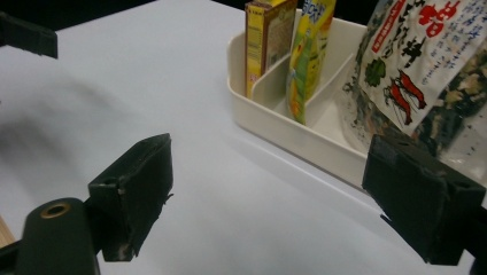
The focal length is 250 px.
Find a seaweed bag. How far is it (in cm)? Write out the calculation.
Location: (310, 42)
Endpoints: (291, 55), (320, 62)
Size in the image = √((320 - 291)² + (62 - 55)²) = 30 px
Actual size ≈ 2.6 cm
Depth = focal length · actual size / size in the image = 250 · 2.6 / 30 = 21.7 cm
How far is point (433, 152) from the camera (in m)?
0.17
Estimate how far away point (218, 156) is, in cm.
25.6
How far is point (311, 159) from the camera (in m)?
0.24
